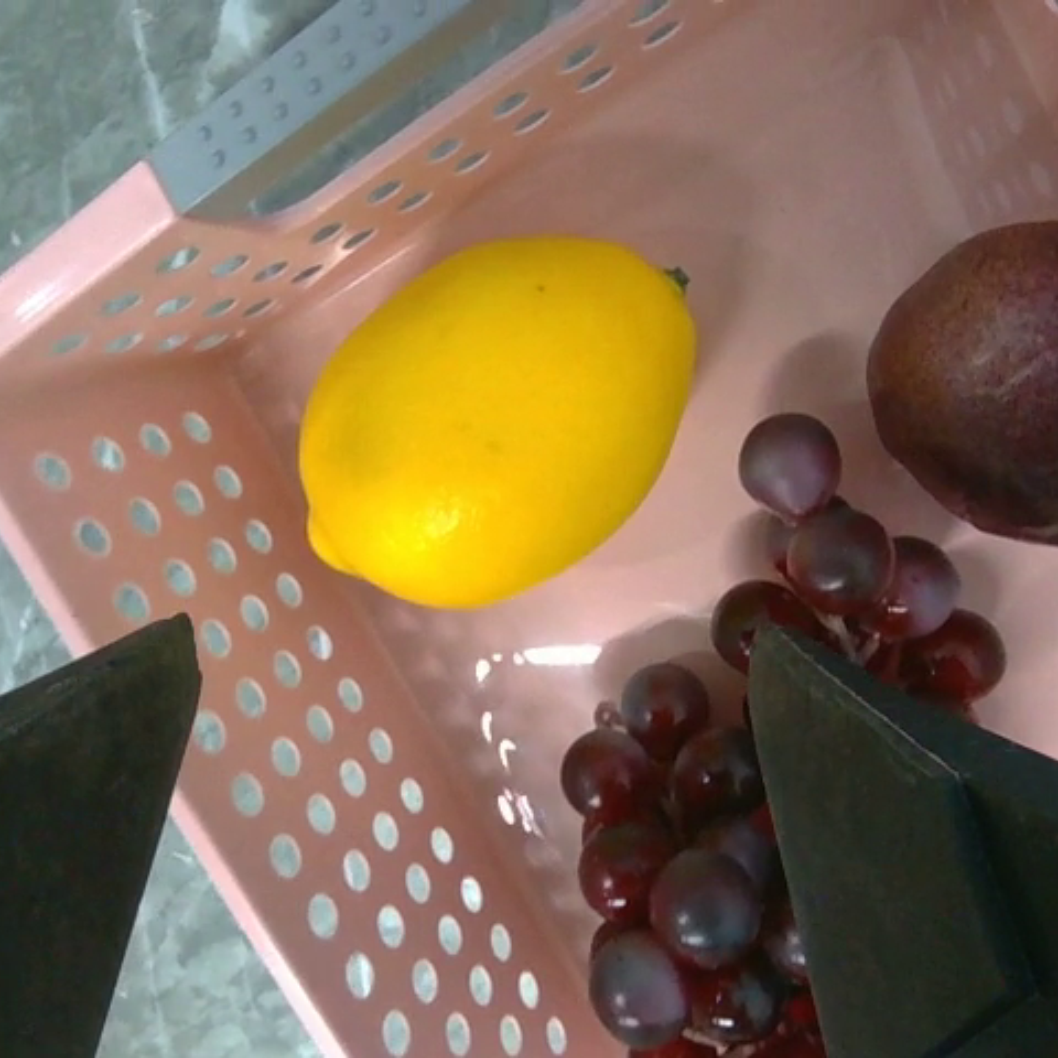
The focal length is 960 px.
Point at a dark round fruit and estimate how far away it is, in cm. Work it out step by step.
Position in the image: (704, 898)
Opposite edges: (664, 867), (747, 949)
Size in the image = √((747 − 664)² + (949 − 867)²) = 117 px
Real size ≈ 2.0 cm
Distance from the camera = focal length × real size ÷ size in the image = 960 × 2.0 ÷ 117 = 16.4 cm
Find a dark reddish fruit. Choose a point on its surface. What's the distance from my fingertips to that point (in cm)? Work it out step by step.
Where the fingertips would meet: at (473, 645), depth ≈ 14.9 cm
Dark reddish fruit: at (627, 854), depth ≈ 19.1 cm
Ahead = object depth − fingertip depth = 19.1 − 14.9 = 4.2 cm
Right of the fingertips ≈ 2.9 cm
Down from the fingertips ≈ 4.7 cm
Straight-line distance = √(ahead² + right² + down²) = √(4.2² + 2.9² + 4.7²) = 6.9 cm
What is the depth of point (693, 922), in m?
0.172
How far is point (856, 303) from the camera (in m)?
0.204
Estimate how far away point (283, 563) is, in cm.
23.2
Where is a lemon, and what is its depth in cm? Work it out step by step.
Position in the image: (497, 402)
Opposite edges: (402, 599), (582, 238)
Size in the image = √((582 − 402)² + (599 − 238)²) = 403 px
Real size ≈ 7.6 cm
Distance from the camera = focal length × real size ÷ size in the image = 960 × 7.6 ÷ 403 = 18.1 cm
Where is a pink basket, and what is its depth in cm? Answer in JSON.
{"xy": [787, 142], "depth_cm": 19.9}
